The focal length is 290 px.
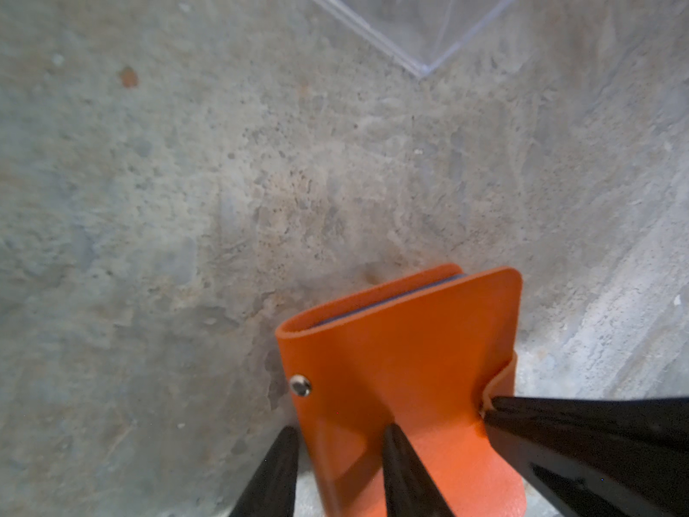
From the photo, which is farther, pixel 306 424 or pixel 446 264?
pixel 446 264

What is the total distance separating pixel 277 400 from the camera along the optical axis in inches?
3.50

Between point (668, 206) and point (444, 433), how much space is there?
147 millimetres

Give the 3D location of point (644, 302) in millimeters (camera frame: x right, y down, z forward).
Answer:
(152, 21, 148)

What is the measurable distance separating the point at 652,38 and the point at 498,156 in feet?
0.256

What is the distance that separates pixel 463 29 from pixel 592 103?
0.062m

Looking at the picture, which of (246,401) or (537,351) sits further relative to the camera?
(537,351)

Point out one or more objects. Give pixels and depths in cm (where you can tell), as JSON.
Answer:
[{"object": "rivet", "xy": [300, 386], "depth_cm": 7.9}, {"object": "clear rack", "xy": [424, 40]}]

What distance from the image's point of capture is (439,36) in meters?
0.087

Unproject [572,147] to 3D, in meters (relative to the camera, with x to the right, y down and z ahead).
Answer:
(0.085, -0.039, 0.112)

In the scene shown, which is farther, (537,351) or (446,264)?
(537,351)

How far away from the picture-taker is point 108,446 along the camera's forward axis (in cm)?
7.5

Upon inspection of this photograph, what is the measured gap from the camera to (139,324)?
7.3 centimetres

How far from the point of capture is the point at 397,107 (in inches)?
3.40

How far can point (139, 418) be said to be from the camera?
0.250 feet

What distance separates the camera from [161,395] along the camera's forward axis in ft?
0.254

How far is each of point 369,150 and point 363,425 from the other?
0.077m

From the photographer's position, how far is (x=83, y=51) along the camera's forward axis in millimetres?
61
